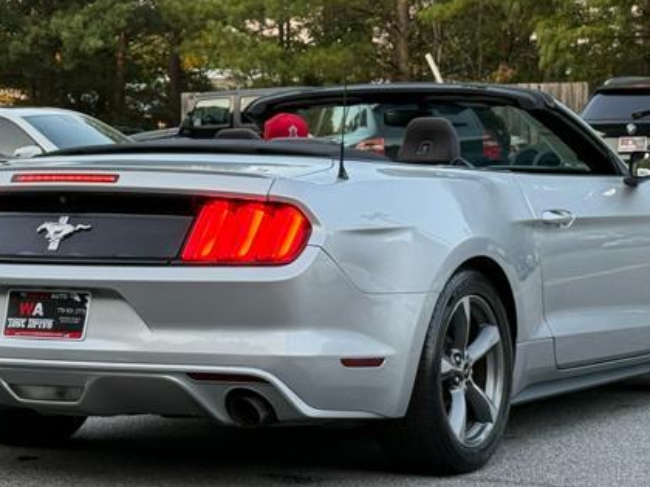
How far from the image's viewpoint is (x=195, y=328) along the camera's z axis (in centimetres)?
584

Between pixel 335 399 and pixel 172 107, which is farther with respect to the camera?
pixel 172 107

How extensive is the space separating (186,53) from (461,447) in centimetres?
4959

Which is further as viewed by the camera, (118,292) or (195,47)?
(195,47)

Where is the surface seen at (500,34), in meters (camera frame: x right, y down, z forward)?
(4.56, -5.42, 47.25)

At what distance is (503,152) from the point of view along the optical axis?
750 cm

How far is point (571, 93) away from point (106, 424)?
29627 mm

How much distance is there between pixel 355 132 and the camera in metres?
7.60

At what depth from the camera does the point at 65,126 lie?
19118 millimetres

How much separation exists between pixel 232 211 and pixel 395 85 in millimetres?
1939

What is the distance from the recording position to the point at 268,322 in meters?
5.81

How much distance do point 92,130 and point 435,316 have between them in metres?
13.3

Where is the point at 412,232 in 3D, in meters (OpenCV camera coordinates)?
(0.30, -0.04, 6.19)

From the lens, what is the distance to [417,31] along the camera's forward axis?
4898cm

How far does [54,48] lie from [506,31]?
53.8 ft

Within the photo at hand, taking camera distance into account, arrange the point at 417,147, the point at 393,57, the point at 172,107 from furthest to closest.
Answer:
the point at 172,107 → the point at 393,57 → the point at 417,147

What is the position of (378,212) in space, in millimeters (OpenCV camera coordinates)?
(179, -104, 6095)

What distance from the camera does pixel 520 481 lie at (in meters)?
6.38

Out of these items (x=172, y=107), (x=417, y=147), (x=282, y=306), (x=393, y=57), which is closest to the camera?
(x=282, y=306)

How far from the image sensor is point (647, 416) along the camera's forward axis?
7.87m

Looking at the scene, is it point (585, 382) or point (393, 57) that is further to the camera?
point (393, 57)

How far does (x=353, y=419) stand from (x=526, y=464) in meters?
0.98

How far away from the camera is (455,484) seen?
20.7 ft
